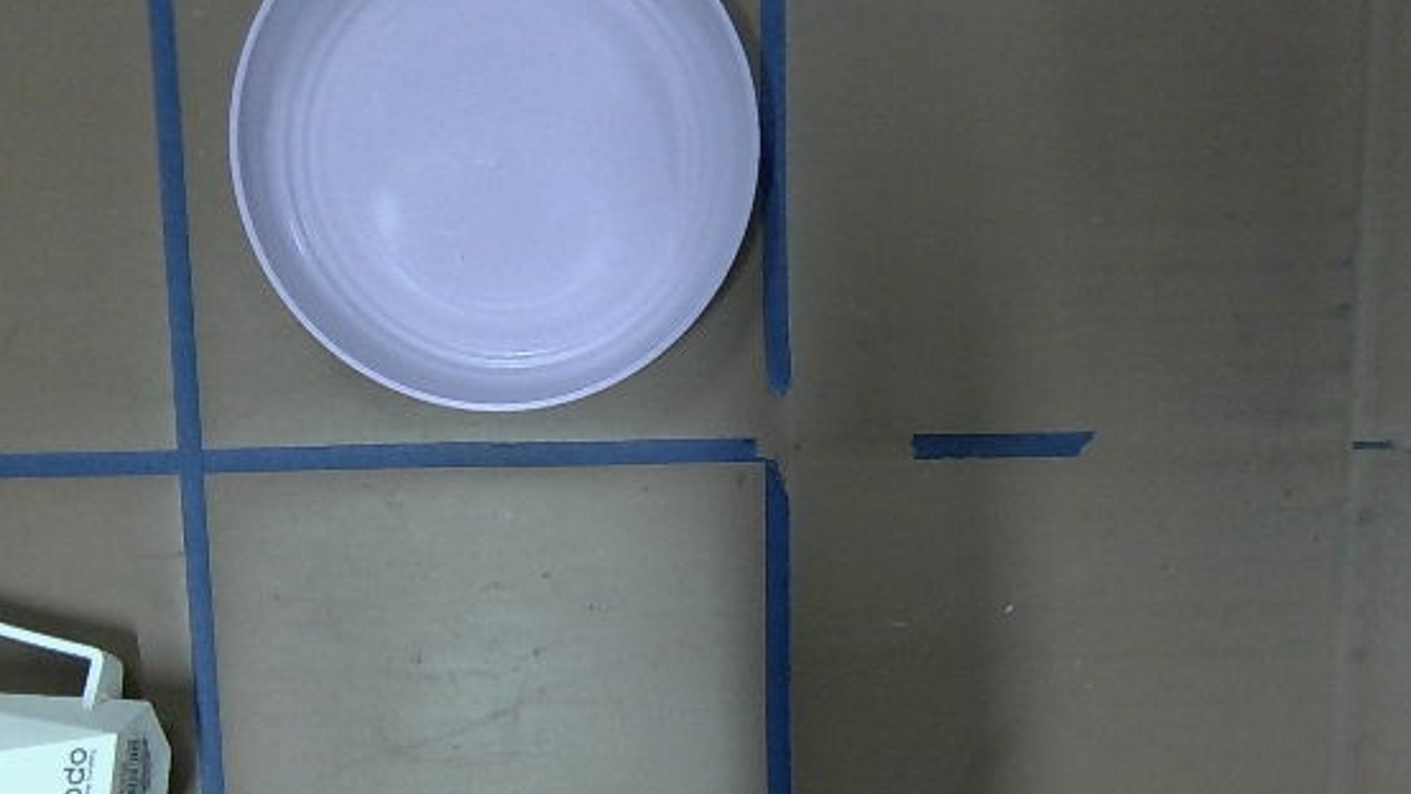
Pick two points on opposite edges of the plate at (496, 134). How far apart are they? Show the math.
Actual span ≈ 20.0 cm
Opposite edges: (230, 140), (756, 140)
Span in pixels = 756 - 230 = 526 px
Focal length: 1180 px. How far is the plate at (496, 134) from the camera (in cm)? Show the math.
Distance from the camera = focal length · actual span / span in pixels = 1180 · 20.0 / 526 = 44.9 cm
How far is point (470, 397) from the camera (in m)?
0.46
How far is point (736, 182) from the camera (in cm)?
45.6
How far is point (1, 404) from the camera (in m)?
0.48
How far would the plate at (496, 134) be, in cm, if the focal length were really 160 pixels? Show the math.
Distance from the camera = focal length · actual span / span in pixels = 160 · 20.0 / 526 = 6.1 cm
